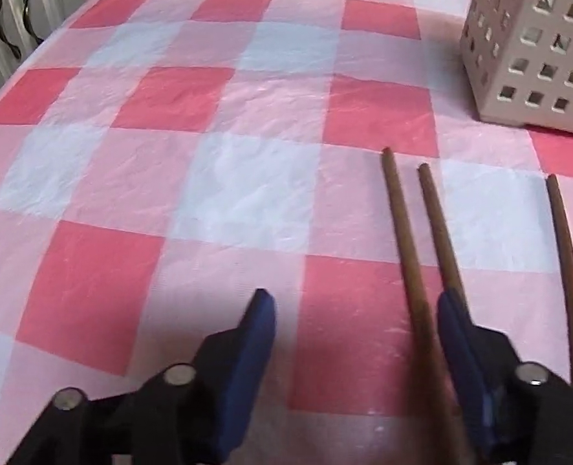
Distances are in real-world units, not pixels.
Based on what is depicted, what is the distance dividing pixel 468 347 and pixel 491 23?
0.544ft

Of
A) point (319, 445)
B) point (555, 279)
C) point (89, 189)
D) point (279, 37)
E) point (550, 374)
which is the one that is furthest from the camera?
point (279, 37)

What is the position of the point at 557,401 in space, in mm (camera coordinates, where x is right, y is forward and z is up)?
(51, 61, -35)

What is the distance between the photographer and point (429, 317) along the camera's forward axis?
13.3 cm

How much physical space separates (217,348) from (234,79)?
0.533 feet

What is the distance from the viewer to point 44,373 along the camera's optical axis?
0.407 feet

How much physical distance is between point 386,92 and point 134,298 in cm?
16.2

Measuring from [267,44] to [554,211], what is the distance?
19.2 cm

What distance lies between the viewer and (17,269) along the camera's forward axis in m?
0.148

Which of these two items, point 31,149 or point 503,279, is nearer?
point 503,279

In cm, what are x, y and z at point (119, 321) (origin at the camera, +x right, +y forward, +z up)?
(-6.2, 13.6, -3.3)

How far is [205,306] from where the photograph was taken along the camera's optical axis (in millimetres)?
139

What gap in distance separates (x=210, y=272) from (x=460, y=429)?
0.103 meters

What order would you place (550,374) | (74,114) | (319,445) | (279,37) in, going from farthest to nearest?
(279,37)
(74,114)
(319,445)
(550,374)

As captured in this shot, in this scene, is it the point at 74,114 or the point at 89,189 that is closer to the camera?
the point at 89,189

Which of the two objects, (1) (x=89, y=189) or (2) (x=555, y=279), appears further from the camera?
(1) (x=89, y=189)

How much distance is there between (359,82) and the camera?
20.8 cm

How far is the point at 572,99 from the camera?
0.527 ft

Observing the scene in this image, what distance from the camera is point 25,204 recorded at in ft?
0.549

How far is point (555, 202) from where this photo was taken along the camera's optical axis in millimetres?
156

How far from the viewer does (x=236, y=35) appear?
9.42 inches

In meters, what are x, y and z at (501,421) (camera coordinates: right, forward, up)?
(0.041, 0.066, -0.040)

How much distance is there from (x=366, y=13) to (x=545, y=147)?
0.534 feet
